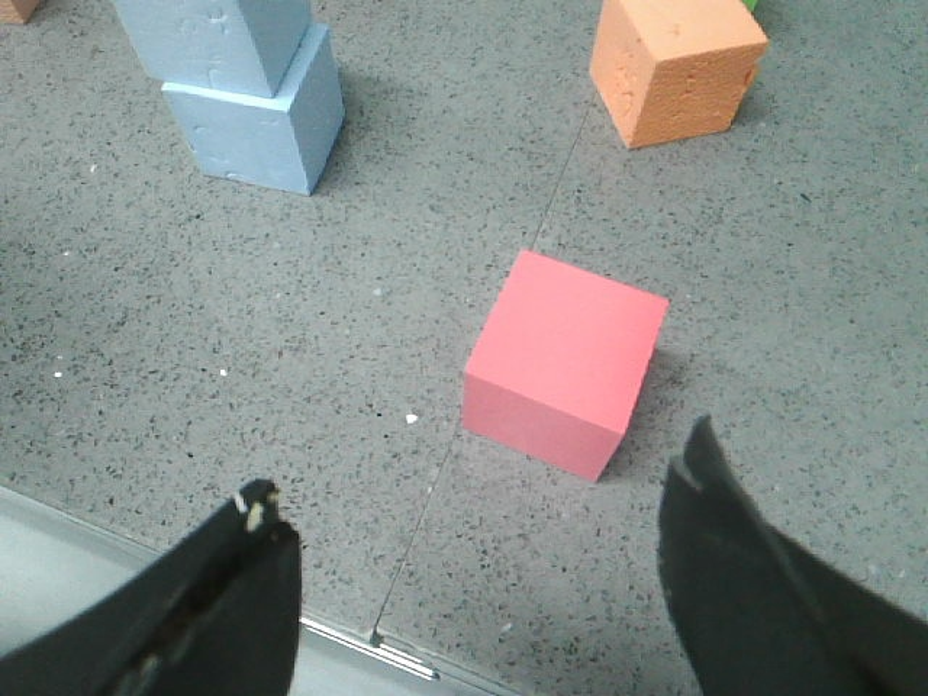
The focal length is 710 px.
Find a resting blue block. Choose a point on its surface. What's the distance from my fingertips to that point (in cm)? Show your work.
Where the fingertips would meet: pixel (477, 527), depth ≈ 11.7 cm
Resting blue block: pixel (271, 144), depth ≈ 34.3 cm
Ahead = object depth - fingertip depth = 34.3 - 11.7 = 22.6 cm
Right of the fingertips ≈ -9.3 cm
Down from the fingertips ≈ -12.1 cm
Distance = √(ahead² + right² + down²) = √(22.6² + (-9.3)² + (-12.1)²) = 27.3 cm
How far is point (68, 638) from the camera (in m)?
0.07
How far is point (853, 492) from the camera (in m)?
0.30
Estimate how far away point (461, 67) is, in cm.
42.1
